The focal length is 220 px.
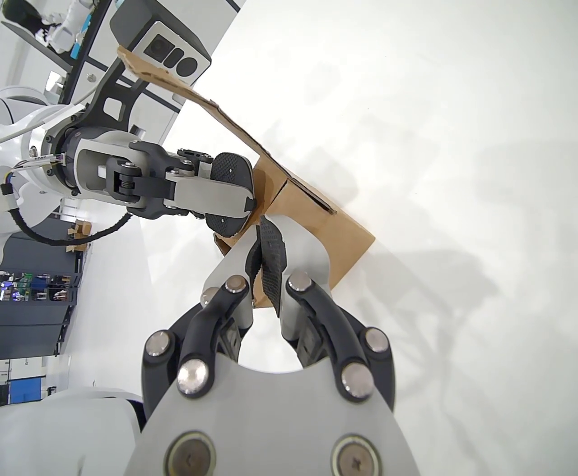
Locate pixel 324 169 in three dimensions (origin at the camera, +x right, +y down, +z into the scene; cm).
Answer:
(4.3, -6.3, 22.7)

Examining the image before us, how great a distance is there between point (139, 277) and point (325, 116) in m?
2.453

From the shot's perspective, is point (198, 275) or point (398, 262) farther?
point (198, 275)

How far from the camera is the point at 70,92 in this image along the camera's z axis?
55.6 centimetres

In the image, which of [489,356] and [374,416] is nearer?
[374,416]

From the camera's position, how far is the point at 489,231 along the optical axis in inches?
5.22

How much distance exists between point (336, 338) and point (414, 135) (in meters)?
0.181

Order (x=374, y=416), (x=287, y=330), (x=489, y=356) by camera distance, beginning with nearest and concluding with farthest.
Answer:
(x=374, y=416) → (x=287, y=330) → (x=489, y=356)

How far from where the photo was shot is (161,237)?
43.2cm

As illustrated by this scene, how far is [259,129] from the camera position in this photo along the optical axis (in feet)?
1.017

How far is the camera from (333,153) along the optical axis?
224 mm

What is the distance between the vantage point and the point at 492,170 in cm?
13.7

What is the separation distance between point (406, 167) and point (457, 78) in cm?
8.2

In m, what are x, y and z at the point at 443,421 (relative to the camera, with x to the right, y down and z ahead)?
(0.104, 0.125, 0.127)

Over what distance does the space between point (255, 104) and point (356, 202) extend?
0.790ft

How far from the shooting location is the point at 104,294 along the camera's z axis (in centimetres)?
268.9

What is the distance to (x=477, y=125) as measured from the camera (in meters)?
0.147

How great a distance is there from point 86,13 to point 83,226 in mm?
3907

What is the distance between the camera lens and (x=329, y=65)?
0.250m

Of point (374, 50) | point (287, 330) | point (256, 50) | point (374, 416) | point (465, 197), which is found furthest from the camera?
point (256, 50)

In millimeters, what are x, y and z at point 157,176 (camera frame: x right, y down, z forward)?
(-82, -35, 139)

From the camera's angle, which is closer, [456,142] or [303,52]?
[456,142]

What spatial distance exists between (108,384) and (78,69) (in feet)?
9.609
